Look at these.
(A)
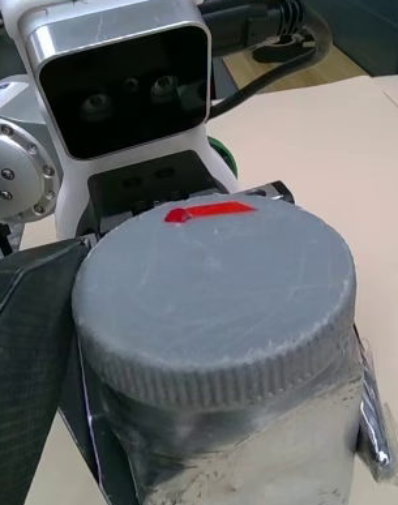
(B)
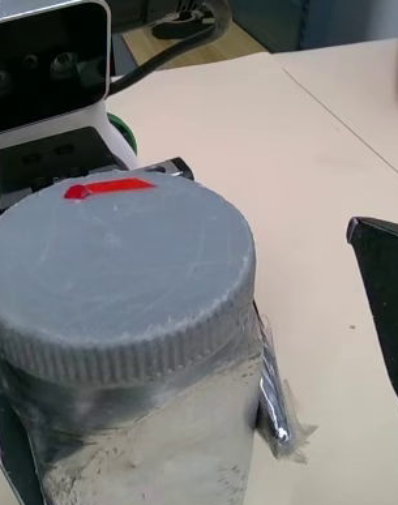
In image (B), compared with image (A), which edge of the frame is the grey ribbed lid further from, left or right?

right

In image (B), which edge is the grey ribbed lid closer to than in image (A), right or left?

left

